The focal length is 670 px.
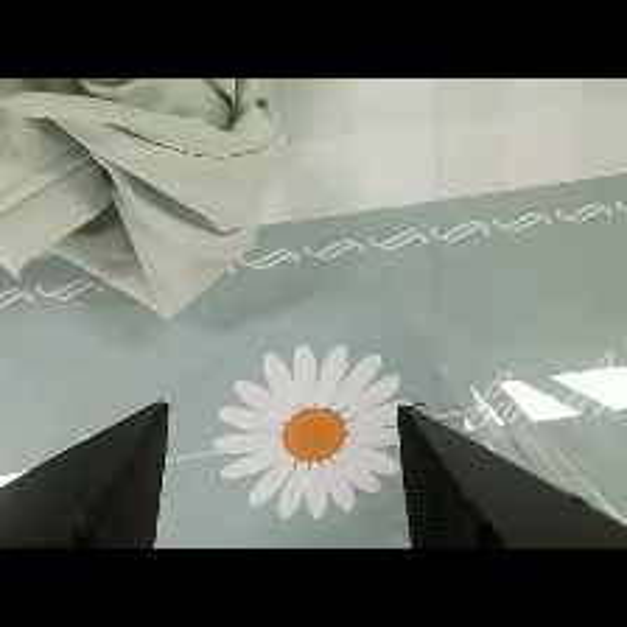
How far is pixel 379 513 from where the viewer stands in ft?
1.401

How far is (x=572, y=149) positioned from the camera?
0.352m

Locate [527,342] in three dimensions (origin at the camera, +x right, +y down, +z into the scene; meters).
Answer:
(0.138, 0.011, 0.394)

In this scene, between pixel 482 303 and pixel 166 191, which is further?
pixel 482 303

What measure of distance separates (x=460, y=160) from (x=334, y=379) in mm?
137

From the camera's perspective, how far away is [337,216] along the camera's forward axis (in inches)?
13.76

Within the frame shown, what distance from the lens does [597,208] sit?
0.368m

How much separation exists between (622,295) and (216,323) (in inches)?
9.26

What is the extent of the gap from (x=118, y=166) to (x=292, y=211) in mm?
112

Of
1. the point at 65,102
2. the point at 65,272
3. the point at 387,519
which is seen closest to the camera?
the point at 65,102

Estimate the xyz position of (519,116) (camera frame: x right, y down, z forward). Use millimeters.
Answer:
(115, -106, 341)

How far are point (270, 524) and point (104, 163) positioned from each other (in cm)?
25.6

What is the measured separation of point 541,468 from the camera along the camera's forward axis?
17.01 inches

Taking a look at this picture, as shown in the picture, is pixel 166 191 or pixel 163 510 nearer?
pixel 166 191

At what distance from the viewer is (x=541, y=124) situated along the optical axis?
345 millimetres

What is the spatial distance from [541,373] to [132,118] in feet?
0.935

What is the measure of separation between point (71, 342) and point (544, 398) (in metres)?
0.279

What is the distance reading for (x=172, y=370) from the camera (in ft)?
1.218

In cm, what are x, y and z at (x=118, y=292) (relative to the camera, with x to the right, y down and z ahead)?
(-9.0, -1.6, 34.9)

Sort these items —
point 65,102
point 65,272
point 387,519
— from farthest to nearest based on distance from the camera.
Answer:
1. point 387,519
2. point 65,272
3. point 65,102

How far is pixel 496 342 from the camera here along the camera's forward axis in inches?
15.40

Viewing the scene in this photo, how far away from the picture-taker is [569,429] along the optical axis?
1.386ft
